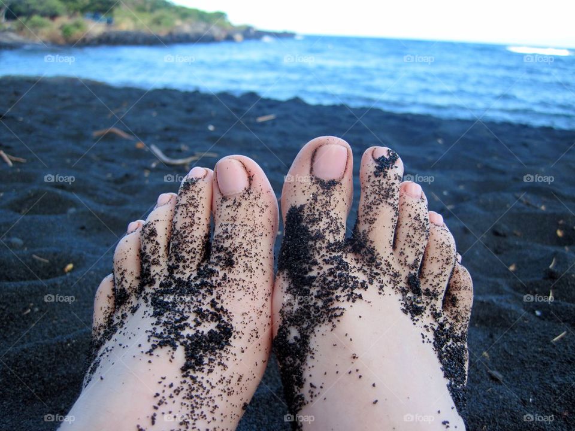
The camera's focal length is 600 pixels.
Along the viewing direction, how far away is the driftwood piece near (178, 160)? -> 35 inches.
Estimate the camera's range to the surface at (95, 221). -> 26 inches.
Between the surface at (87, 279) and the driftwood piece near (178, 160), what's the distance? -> 14 inches.
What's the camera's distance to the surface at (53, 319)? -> 20 inches.
